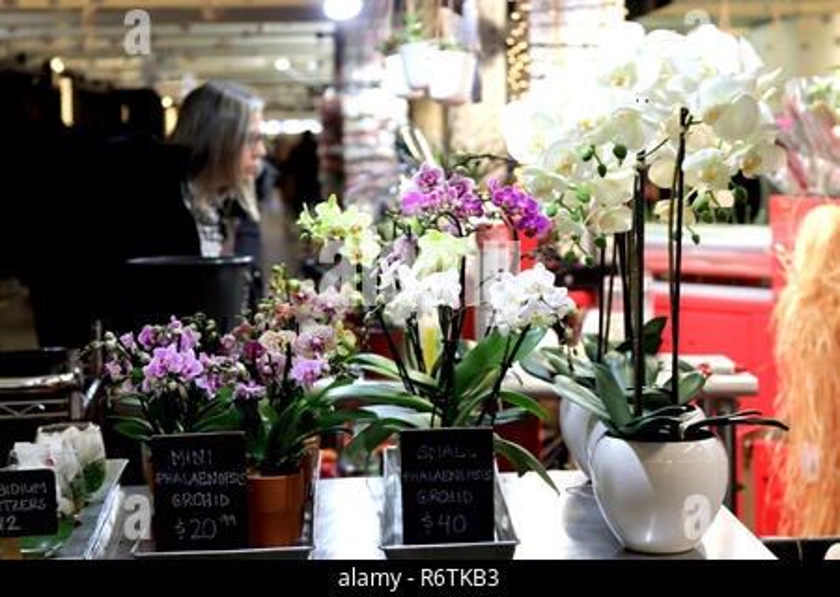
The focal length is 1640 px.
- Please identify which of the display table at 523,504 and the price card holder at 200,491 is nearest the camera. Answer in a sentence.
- It looks like the price card holder is nearer.
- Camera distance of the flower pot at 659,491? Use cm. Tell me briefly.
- 231 centimetres, roughly.
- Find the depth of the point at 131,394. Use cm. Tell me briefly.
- About 243 centimetres.
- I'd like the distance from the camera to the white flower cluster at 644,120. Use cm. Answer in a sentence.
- I'd say 220 centimetres.
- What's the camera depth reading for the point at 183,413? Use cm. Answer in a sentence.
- It's about 243 centimetres away.
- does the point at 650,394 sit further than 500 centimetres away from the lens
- no
